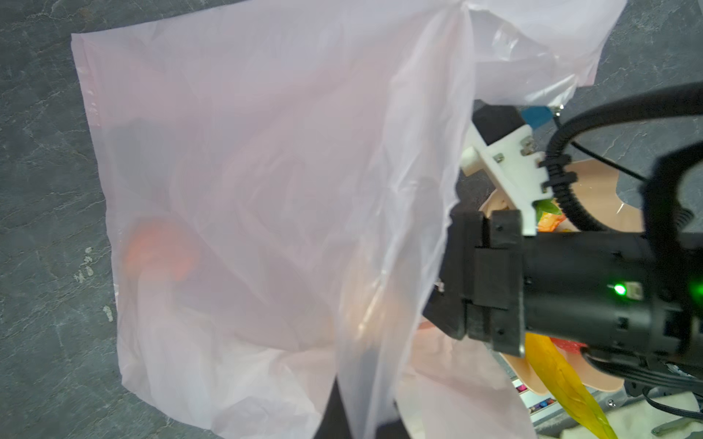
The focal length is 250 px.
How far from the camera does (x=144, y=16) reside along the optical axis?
0.946 ft

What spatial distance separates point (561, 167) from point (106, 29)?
18.05 inches

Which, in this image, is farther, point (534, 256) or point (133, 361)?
point (133, 361)

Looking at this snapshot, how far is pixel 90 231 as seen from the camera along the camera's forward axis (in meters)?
0.272

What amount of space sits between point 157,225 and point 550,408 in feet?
1.746

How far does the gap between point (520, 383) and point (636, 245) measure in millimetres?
288

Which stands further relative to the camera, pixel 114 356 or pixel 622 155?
pixel 622 155

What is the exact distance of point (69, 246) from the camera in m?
0.268

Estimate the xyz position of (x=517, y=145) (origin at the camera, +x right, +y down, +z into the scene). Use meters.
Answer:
(0.098, -0.040, 0.149)

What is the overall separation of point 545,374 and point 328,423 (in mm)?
275

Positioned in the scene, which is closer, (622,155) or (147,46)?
(147,46)

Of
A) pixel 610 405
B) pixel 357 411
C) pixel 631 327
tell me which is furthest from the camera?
pixel 610 405

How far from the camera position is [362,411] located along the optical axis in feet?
0.205

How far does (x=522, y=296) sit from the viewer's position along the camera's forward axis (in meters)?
0.115

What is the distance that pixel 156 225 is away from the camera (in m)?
0.272

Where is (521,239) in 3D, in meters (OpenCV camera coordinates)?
(0.080, 0.010, 0.119)

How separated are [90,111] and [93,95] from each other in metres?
0.017

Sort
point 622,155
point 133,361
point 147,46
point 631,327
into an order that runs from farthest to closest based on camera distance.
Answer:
point 622,155 → point 147,46 → point 133,361 → point 631,327

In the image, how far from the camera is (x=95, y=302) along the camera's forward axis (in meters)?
0.269

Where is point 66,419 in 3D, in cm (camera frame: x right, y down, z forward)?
(-30.5, 20.0, 26.1)

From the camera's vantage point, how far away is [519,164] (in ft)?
0.489

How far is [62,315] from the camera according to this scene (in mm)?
265

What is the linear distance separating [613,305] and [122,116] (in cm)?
43.6
